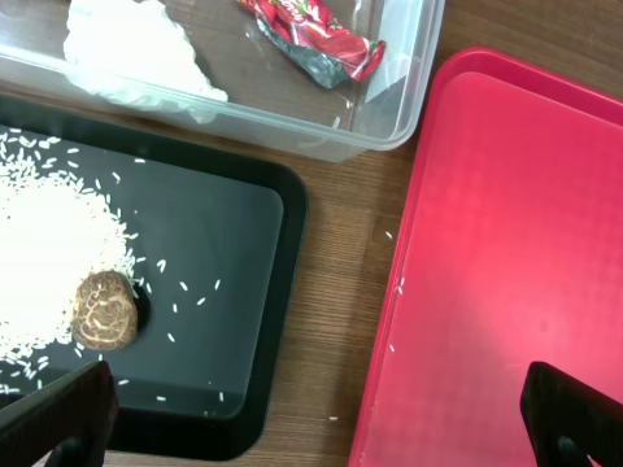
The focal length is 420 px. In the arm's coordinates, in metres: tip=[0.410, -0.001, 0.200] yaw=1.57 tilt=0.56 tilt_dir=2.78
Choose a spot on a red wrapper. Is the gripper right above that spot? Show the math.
Red wrapper: at (338, 56)
Where the gripper would land: (255, 300)
Gap right in the image ≈ 0.048 m
Gap up in the image ≈ 0.166 m
Image right, in the arm's axes = (cos(yaw), sin(yaw)) = (cos(1.57), sin(1.57)) = (0.001, 1.000)
Image up, in the arm's axes = (-sin(yaw), cos(yaw)) = (-1.000, 0.001)
Move = gap right * image right + gap up * image up = 0.048 * (0.001, 1.000) + 0.166 * (-1.000, 0.001) = (-0.166, 0.048) m
Goal = tip + move = (0.410, -0.001) + (-0.166, 0.048) = (0.244, 0.047) m
Length of the move = sqrt((-0.166)^2 + 0.048^2) = 0.173 m
Lined up (within 0.02 m)? 0.173 >= 0.02, so no
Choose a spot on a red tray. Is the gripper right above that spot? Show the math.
Red tray: at (550, 266)
Where the gripper would land: (255, 300)
Gap right in the image ≈ 0.248 m
Gap up in the image ≈ 0.026 m
Image right, in the arm's axes = (cos(yaw), sin(yaw)) = (cos(1.57), sin(1.57)) = (0.001, 1.000)
Image up, in the arm's axes = (-sin(yaw), cos(yaw)) = (-1.000, 0.001)
Move = gap right * image right + gap up * image up = 0.248 * (0.001, 1.000) + 0.026 * (-1.000, 0.001) = (-0.026, 0.248) m
Goal = tip + move = (0.410, -0.001) + (-0.026, 0.248) = (0.384, 0.247) m
Length of the move = sqrt((-0.026)^2 + 0.248^2) = 0.249 m
Lined up (within 0.02 m)? 0.249 >= 0.02, so no
